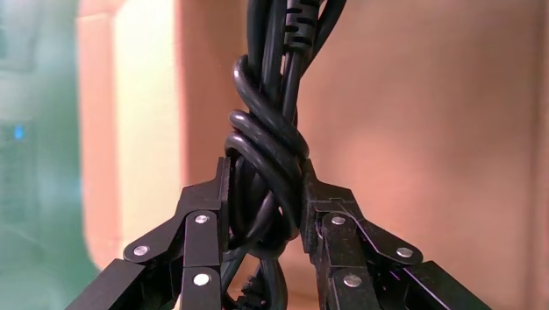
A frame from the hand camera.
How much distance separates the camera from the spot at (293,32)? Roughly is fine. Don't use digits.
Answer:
One hundred forty-two millimetres
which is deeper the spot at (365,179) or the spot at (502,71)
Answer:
The spot at (365,179)
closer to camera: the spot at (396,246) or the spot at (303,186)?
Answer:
The spot at (396,246)
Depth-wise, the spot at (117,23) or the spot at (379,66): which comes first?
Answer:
The spot at (379,66)
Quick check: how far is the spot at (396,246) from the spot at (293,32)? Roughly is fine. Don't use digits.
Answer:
Eighty-two millimetres
